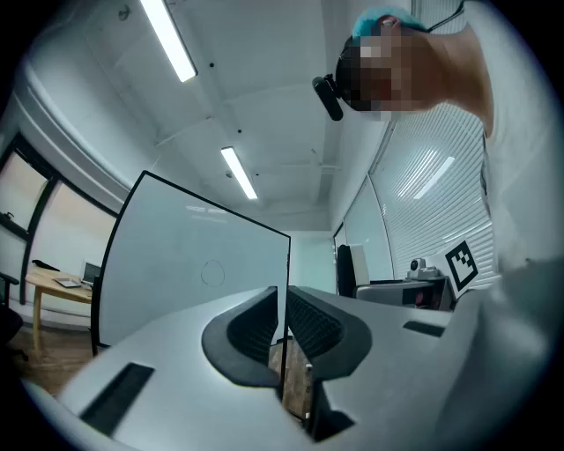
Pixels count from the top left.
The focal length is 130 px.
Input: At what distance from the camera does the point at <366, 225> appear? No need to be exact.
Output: 138 cm, roughly.
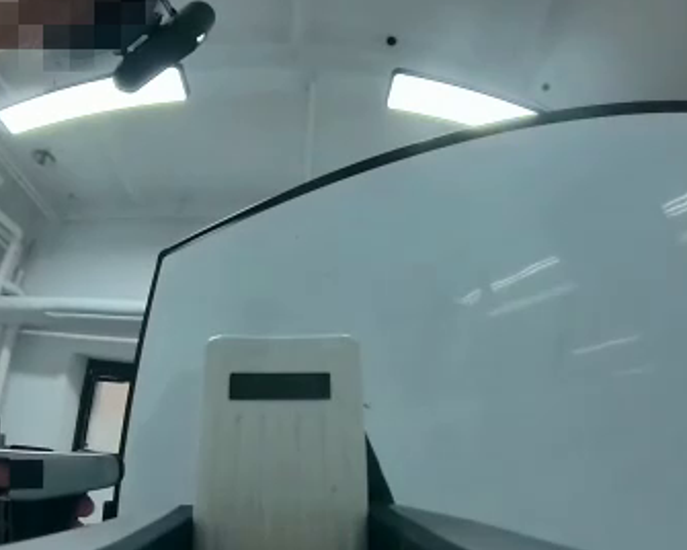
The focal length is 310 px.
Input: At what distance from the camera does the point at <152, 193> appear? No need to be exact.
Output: 242 cm, roughly.
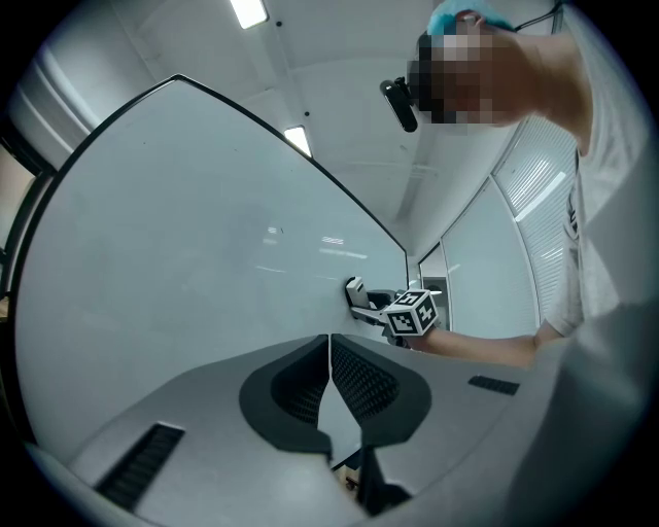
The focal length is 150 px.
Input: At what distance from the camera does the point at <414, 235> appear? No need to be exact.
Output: 275 cm, roughly.
